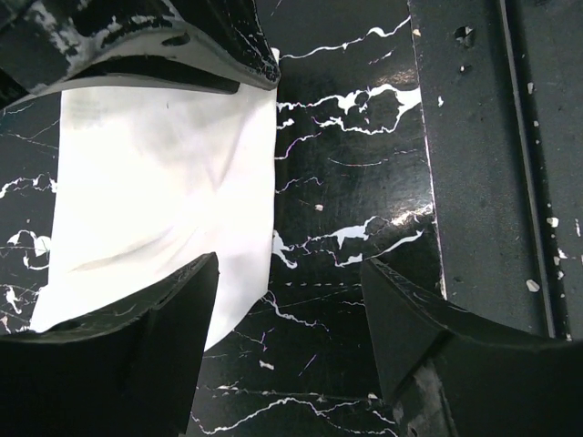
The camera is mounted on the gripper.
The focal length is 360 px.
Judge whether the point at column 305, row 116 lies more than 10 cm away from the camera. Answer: yes
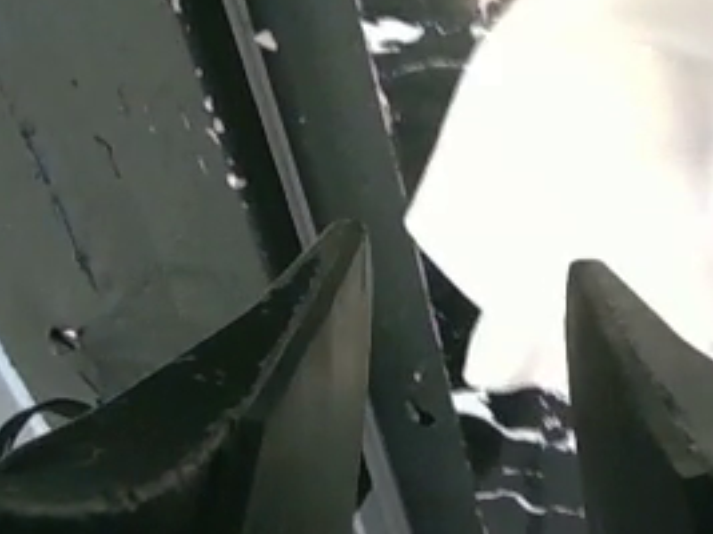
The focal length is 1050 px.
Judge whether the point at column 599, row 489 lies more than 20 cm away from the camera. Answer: no
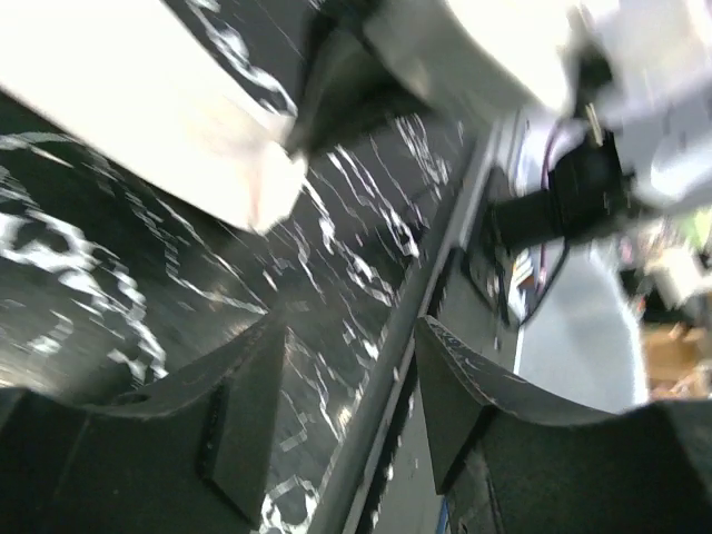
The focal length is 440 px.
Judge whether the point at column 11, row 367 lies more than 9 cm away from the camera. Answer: yes
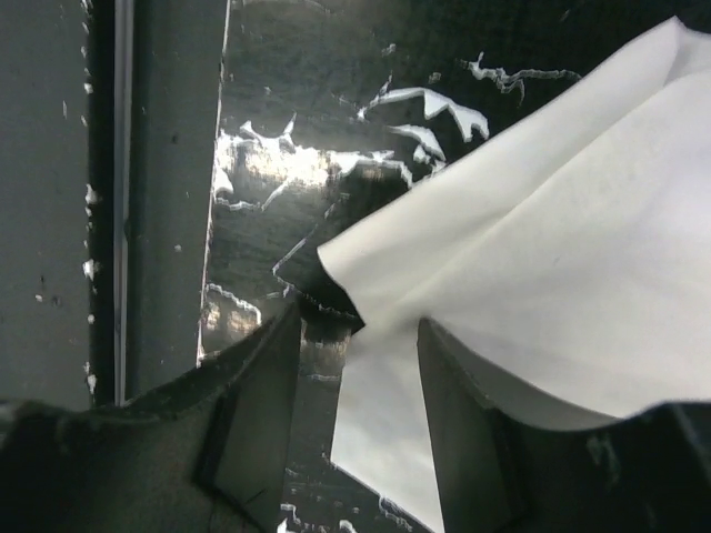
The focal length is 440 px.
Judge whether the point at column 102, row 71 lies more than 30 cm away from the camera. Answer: no
